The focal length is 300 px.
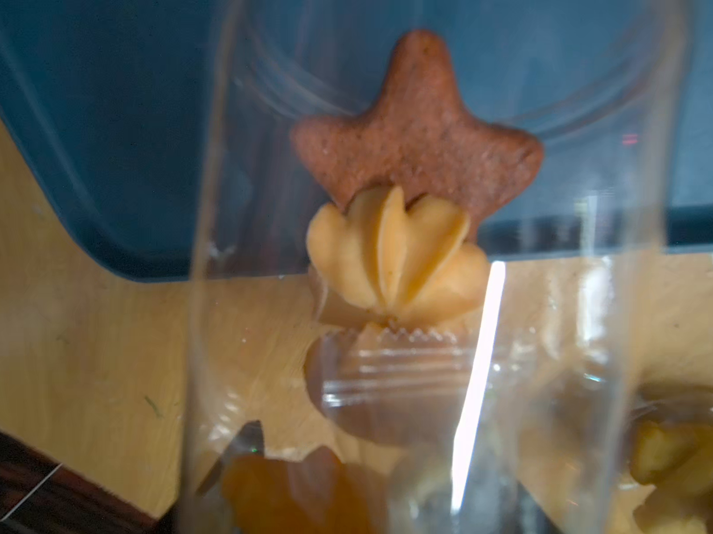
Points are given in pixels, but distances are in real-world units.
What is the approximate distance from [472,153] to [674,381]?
132mm

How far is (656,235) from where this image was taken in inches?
4.08

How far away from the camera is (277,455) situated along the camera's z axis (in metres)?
0.070

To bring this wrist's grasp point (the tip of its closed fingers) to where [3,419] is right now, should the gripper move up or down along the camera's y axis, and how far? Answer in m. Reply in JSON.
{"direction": "down", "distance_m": 0.087}

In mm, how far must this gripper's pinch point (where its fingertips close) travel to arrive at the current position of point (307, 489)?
37

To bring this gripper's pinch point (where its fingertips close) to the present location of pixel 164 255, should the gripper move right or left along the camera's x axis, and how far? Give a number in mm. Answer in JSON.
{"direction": "left", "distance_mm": 94}

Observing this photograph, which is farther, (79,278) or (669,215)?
(79,278)

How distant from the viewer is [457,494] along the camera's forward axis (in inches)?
2.52

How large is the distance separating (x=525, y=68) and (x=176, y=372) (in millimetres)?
227

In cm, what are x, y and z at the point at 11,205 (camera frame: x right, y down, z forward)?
(-18.5, -3.1, 15.6)

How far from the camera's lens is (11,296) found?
191 mm

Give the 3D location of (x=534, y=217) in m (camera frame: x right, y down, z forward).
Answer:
(0.063, -0.016, 0.109)

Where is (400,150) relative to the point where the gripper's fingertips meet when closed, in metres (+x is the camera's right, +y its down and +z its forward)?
(0.014, -0.080, -0.016)

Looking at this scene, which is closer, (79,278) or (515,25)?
(515,25)

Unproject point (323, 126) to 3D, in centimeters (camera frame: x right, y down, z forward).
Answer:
(-0.9, -3.5, 8.0)

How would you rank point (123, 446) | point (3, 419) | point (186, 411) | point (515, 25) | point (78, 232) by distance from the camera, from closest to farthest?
point (515, 25) < point (78, 232) < point (186, 411) < point (123, 446) < point (3, 419)

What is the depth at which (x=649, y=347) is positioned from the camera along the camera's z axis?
0.401ft

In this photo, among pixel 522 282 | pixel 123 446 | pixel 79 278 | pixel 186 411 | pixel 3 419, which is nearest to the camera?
pixel 522 282

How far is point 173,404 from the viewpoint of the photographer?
20.7 centimetres

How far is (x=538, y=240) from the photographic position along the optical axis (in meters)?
0.112

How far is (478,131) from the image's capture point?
0.078 m

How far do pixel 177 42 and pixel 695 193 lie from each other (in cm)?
17.6

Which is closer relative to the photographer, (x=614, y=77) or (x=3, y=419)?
(x=614, y=77)

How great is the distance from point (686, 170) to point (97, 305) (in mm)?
274

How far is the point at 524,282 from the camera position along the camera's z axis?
12.0cm

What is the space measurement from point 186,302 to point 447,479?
5.93 inches

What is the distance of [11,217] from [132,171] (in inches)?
3.78
